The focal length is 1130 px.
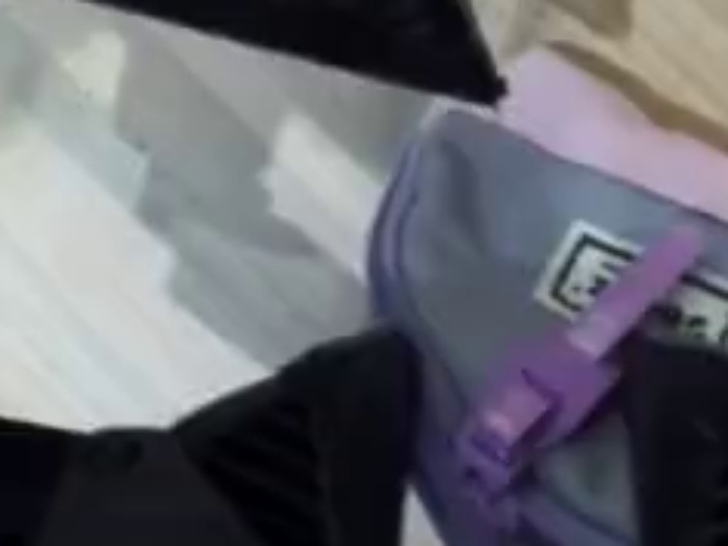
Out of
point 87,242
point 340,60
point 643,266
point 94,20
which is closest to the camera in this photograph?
point 340,60

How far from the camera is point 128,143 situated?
32.3 centimetres

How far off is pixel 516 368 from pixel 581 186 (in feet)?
0.152

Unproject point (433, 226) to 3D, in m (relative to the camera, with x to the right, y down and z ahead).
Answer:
(0.014, -0.009, 0.227)

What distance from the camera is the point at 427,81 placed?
18.9 centimetres

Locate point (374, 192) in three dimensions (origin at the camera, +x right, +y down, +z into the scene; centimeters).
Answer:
(0.3, -2.1, 29.1)

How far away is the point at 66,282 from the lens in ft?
1.165

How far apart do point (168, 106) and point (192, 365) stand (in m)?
0.079

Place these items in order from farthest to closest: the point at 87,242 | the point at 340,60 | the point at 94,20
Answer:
the point at 87,242
the point at 94,20
the point at 340,60

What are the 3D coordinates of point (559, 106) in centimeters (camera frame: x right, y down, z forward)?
(4.2, -3.6, 24.0)

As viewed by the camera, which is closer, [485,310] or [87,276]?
[485,310]

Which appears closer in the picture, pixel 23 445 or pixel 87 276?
pixel 23 445

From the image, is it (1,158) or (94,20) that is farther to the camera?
(1,158)

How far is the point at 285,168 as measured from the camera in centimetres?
30.1

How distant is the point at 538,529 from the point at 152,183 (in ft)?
0.552

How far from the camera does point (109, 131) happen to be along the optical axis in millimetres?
325

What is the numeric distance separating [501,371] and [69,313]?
192 mm

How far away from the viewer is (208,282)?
1.078 ft

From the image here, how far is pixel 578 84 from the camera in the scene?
243 mm

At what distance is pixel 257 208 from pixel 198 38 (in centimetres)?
4.6

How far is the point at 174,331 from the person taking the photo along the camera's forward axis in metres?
0.342

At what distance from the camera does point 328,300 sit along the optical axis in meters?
0.310

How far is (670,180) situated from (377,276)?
64mm
